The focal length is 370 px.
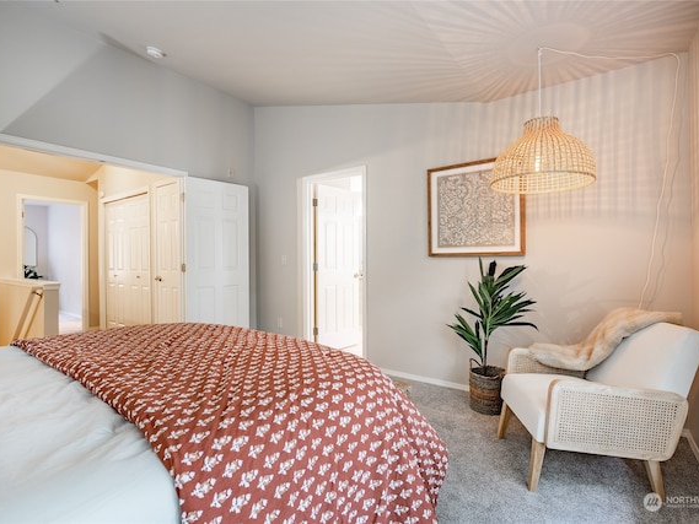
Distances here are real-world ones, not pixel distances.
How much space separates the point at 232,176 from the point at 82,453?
11.7 ft

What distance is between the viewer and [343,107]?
3661 mm

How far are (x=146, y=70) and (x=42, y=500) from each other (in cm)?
351

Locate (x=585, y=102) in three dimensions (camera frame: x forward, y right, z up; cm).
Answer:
(258, 162, 110)

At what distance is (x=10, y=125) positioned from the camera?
2451mm

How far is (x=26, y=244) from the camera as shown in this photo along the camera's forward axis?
294 inches

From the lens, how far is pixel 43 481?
2.20ft

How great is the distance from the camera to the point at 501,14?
191 cm

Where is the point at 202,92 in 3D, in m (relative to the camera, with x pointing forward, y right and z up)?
(3.60, -1.45, 1.67)

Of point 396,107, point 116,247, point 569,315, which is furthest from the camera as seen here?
point 116,247

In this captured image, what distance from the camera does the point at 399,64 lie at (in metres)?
2.63

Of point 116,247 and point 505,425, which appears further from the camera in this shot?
point 116,247

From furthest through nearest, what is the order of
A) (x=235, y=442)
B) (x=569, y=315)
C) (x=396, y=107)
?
(x=396, y=107)
(x=569, y=315)
(x=235, y=442)

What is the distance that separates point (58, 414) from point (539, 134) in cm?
225

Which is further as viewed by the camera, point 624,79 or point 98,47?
point 98,47

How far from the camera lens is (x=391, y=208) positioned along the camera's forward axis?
11.2ft

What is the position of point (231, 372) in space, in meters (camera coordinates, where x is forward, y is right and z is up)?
(1.20, -0.39, -0.36)

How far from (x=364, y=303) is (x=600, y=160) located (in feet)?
7.05

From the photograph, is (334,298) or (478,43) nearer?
(478,43)

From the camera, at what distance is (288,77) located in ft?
10.4

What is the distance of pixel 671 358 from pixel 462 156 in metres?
1.96

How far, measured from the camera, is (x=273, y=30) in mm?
2403

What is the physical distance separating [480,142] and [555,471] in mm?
2283
